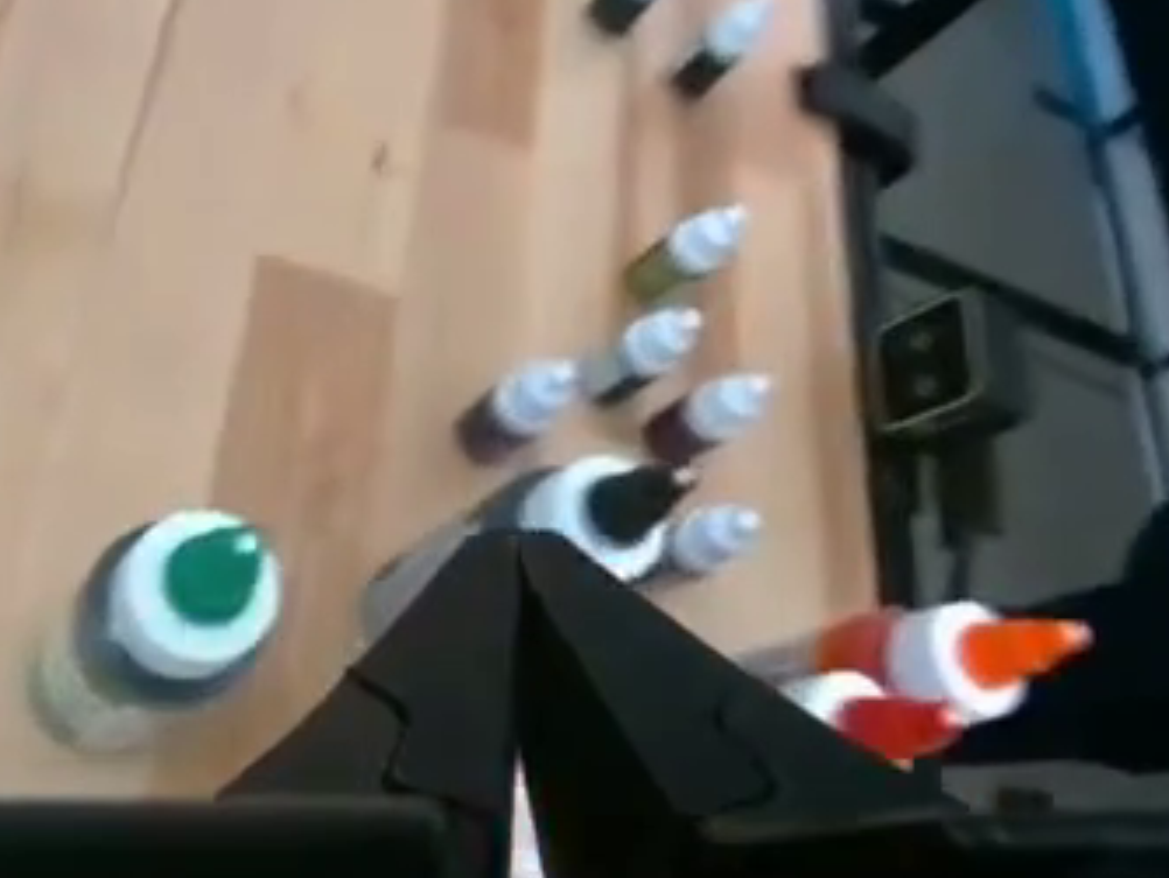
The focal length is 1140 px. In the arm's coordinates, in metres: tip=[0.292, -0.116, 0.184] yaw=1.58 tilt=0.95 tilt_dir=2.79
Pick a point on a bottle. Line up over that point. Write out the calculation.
Bottle: at (173, 624)
Where the gripper would land: (100, 845)
Error right in the picture: about -0.010 m, after correcting for the viewing angle (in raw pixels, the point is right of the landing spot)
Error up in the picture: about 0.024 m
Picture right, in the arm's axes = (cos(yaw), sin(yaw)) = (cos(1.58), sin(1.58)) = (-0.009, 1.000)
Picture up, in the arm's axes = (-sin(yaw), cos(yaw)) = (-1.000, -0.009)
Move = error right * picture right + error up * picture up = -0.010 * (-0.009, 1.000) + 0.024 * (-1.000, -0.009) = (-0.024, -0.010) m
New position = tip + move = (0.292, -0.116) + (-0.024, -0.010) = (0.268, -0.126) m
Length of the move = sqrt((-0.024)^2 + (-0.010)^2) = 0.026 m
Lined up to begin with (within 0.02 m)? 0.026 >= 0.02, so no
